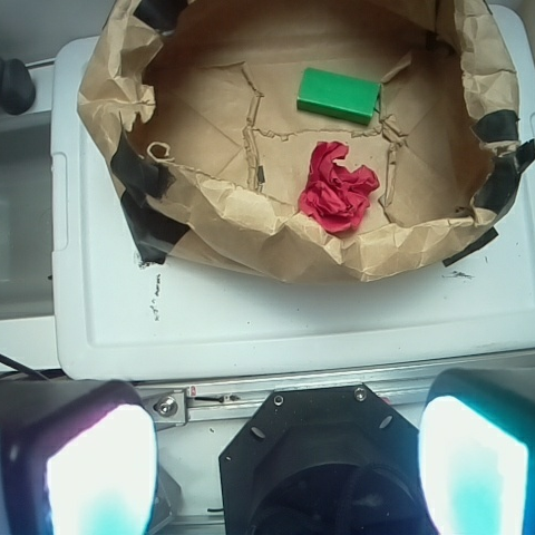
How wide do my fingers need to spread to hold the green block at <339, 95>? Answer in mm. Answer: It's about 34 mm across.
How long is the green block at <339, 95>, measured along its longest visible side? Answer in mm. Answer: Best guess, 62 mm.
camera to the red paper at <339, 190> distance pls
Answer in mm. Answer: Approximately 268 mm.
